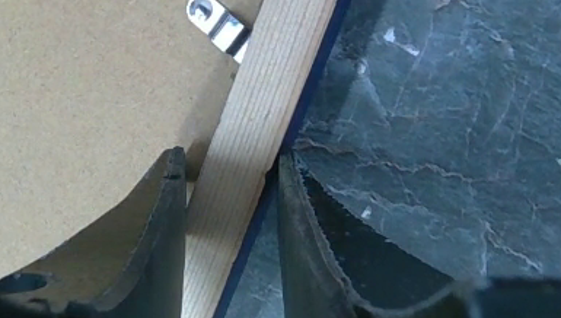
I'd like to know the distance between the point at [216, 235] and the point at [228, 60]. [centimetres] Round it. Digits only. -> 4
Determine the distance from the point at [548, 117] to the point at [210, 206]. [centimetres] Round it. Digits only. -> 8
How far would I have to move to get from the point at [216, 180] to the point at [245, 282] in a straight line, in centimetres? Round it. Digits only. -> 4
